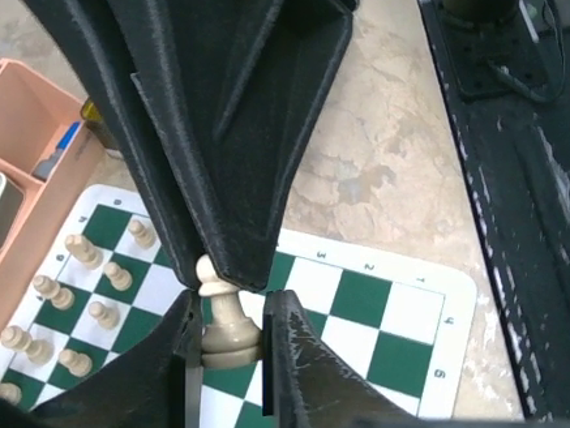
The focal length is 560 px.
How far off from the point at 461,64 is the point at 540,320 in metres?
0.225

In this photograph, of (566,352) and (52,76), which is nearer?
(566,352)

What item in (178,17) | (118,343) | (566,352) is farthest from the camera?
(118,343)

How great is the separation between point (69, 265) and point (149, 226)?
2.84 inches

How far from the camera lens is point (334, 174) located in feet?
1.503

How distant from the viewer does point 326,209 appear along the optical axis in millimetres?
443

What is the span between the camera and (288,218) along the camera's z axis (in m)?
0.444

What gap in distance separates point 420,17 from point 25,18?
0.438m

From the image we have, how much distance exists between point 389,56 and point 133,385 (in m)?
0.474

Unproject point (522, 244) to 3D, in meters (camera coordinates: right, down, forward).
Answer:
(0.168, 0.022, 0.399)

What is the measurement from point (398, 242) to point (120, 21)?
32.6 cm

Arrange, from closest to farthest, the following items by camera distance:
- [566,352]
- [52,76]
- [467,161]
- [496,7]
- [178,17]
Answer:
[178,17], [566,352], [467,161], [496,7], [52,76]

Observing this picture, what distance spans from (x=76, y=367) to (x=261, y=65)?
32.7 centimetres

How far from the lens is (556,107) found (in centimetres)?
44.5

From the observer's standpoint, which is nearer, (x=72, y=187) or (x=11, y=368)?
(x=11, y=368)

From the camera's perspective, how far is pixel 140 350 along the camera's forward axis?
10.0cm

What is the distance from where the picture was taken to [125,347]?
16.21 inches

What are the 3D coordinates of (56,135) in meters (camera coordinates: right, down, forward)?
(-0.217, -0.075, 0.527)

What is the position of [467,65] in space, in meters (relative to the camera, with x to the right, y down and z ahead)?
(0.155, -0.126, 0.477)

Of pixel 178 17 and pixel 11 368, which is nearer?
pixel 178 17

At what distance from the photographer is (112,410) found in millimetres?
72

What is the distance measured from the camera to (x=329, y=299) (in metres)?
0.405

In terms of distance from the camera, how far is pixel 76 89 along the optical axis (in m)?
0.558
